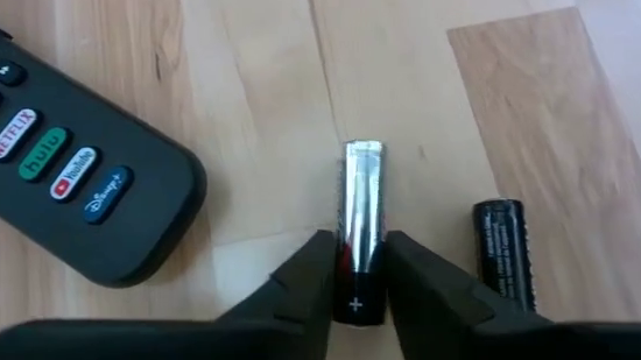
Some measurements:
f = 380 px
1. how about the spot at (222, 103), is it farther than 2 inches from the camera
Yes
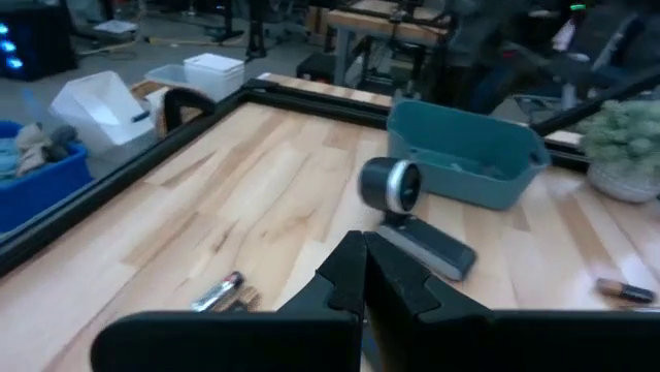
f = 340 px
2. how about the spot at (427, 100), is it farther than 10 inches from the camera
Yes
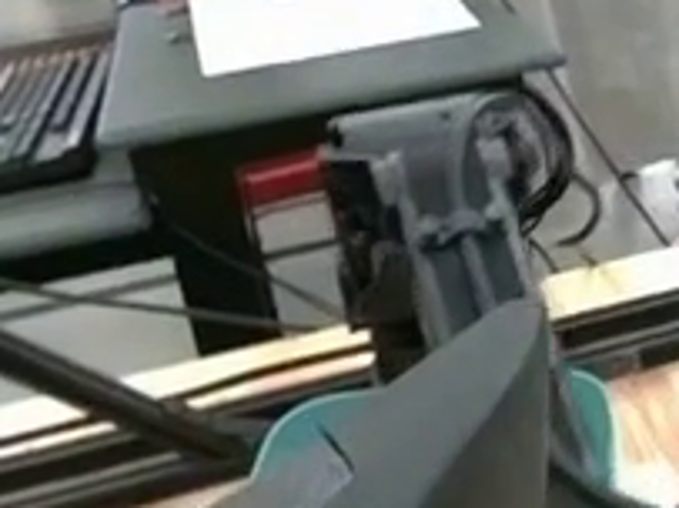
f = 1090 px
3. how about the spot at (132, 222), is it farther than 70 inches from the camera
No
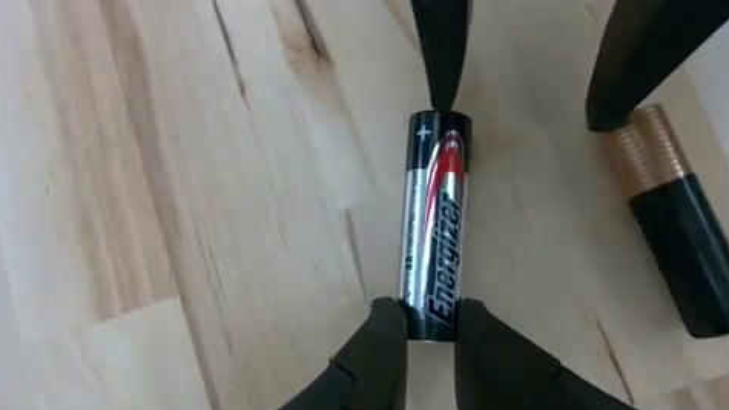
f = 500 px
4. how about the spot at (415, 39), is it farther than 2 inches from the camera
Yes
